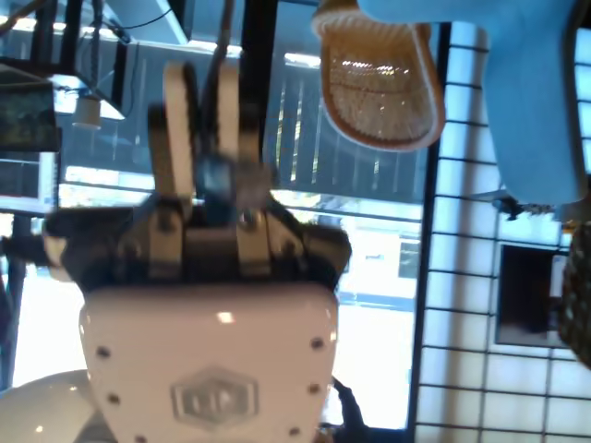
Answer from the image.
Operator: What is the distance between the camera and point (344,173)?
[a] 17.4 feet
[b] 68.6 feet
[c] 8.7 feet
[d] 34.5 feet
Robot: [c] 8.7 feet
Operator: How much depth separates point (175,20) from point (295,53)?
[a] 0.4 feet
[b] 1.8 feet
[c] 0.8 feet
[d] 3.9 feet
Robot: [b] 1.8 feet
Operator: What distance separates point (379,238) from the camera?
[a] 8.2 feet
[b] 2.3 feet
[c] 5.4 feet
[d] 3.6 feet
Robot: [a] 8.2 feet
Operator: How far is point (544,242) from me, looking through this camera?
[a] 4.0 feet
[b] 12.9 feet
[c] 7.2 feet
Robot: [c] 7.2 feet
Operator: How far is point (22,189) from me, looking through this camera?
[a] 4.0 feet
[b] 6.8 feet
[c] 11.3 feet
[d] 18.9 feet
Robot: [b] 6.8 feet
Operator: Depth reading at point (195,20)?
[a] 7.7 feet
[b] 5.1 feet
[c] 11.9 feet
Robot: [a] 7.7 feet
